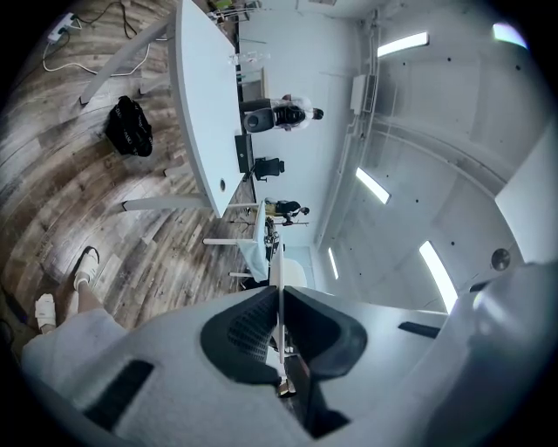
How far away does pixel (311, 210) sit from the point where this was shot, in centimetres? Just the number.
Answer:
480.4
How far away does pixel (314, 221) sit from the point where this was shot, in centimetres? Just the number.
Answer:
515.4
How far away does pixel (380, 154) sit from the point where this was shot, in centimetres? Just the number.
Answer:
262.2
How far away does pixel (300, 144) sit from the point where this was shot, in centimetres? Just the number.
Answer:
325.6
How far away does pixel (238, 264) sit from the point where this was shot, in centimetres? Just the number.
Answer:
290.0
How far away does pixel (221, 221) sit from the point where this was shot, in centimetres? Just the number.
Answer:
212.3
